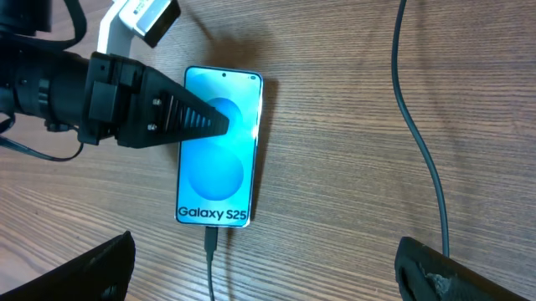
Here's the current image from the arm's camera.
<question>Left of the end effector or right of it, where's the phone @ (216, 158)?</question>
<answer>left</answer>
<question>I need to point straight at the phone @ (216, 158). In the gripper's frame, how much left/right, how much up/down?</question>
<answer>left by 46 millimetres and down by 40 millimetres</answer>
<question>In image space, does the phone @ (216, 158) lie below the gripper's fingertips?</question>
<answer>no</answer>
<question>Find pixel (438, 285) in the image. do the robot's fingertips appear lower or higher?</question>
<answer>higher</answer>
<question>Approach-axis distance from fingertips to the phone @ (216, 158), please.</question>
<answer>153 millimetres</answer>
